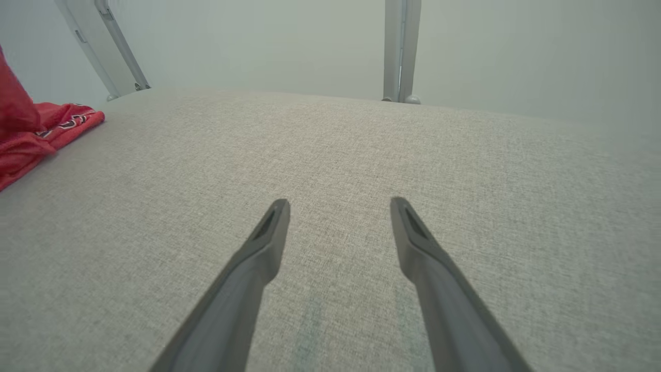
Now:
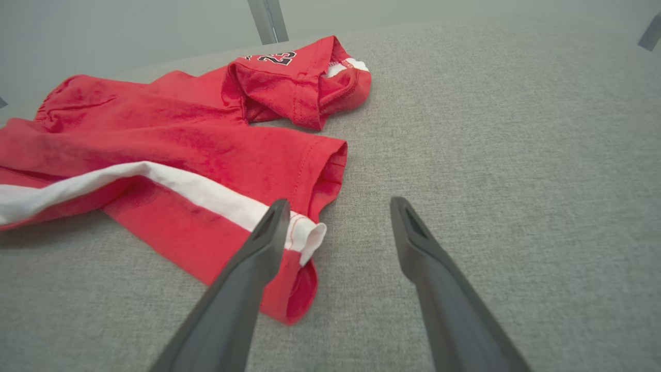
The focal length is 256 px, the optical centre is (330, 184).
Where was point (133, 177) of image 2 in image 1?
hidden
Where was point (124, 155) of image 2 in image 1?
hidden
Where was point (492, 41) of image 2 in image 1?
out of view
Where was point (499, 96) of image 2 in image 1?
out of view
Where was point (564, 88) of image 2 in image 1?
out of view
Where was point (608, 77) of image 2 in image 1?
out of view
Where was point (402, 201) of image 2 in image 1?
on the gripper
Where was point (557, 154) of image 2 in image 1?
out of view
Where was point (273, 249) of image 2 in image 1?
on the gripper
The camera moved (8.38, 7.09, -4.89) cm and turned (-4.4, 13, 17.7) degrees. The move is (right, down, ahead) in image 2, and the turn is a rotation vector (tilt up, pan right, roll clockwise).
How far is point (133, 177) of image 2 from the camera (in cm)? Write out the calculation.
Same point in image 1: hidden, so can't triangulate
Depth ≈ 16.7 cm
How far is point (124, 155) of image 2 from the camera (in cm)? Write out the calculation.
Same point in image 1: hidden, so can't triangulate
Depth ≈ 16.0 cm
